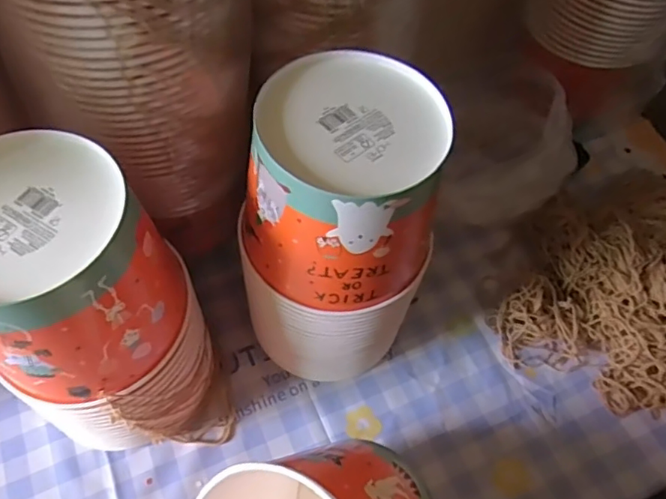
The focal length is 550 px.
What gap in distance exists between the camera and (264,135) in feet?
1.149

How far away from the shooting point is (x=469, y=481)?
53.4cm

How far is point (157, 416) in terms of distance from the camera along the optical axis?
0.471 metres

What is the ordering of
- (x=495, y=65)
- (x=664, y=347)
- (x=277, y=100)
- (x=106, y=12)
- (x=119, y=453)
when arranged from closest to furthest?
(x=106, y=12) < (x=277, y=100) < (x=119, y=453) < (x=664, y=347) < (x=495, y=65)

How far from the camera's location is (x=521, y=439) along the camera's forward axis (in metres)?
0.559

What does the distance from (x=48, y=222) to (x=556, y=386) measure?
0.517m

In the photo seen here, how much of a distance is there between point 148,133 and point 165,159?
2.7 centimetres

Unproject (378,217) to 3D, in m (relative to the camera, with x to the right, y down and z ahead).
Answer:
(0.028, -0.020, 0.345)

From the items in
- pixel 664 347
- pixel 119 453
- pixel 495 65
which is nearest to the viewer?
pixel 119 453

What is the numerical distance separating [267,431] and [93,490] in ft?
0.556

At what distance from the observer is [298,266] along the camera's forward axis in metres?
0.398

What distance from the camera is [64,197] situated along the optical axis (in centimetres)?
34.8

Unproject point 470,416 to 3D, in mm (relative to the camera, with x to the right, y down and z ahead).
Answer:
(142, 173, 568)

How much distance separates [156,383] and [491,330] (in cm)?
36.8

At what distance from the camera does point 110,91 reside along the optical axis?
37.9 centimetres

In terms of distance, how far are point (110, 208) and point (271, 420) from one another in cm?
30.6

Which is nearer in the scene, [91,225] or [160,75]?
[91,225]

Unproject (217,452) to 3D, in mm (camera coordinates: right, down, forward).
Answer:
(-114, 199, 533)

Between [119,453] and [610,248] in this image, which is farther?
[610,248]

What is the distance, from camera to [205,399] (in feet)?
1.821

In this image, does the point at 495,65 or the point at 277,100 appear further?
the point at 495,65

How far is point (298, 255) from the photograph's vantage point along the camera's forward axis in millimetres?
387

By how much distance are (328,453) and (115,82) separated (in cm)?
31.0
